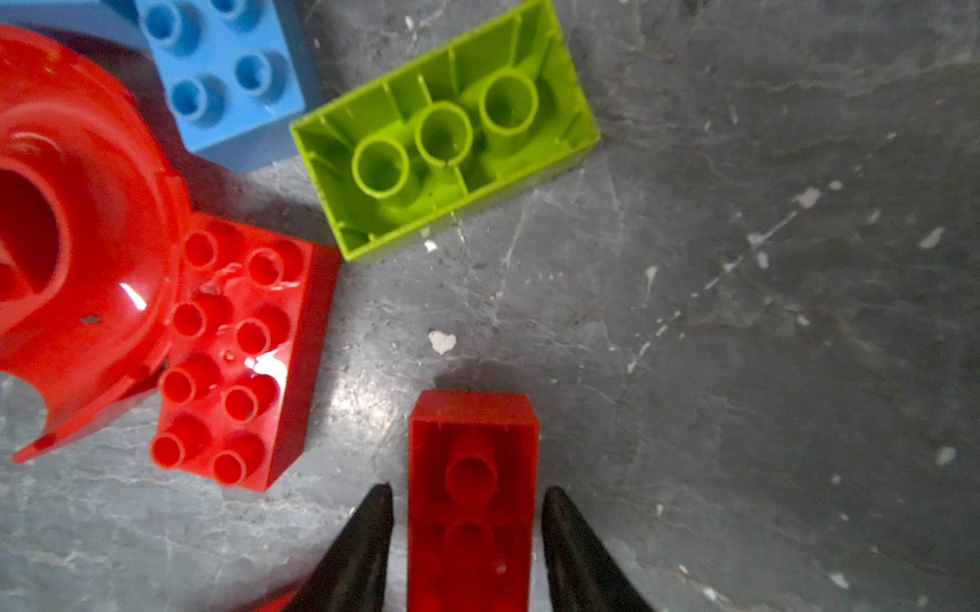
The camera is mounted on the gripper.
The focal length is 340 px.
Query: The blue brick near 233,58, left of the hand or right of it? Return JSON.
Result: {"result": "left"}
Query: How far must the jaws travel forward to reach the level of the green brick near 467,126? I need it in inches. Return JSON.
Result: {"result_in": 1.0}
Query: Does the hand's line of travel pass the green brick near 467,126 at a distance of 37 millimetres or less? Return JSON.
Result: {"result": false}
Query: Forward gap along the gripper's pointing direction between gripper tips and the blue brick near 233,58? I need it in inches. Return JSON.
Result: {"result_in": 1.4}
